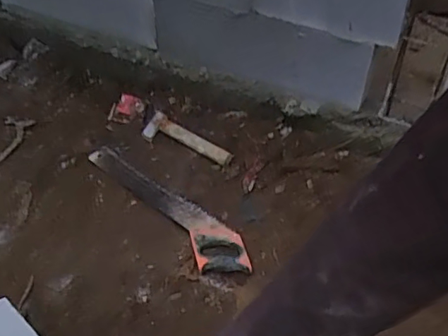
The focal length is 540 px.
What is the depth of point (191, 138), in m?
1.432
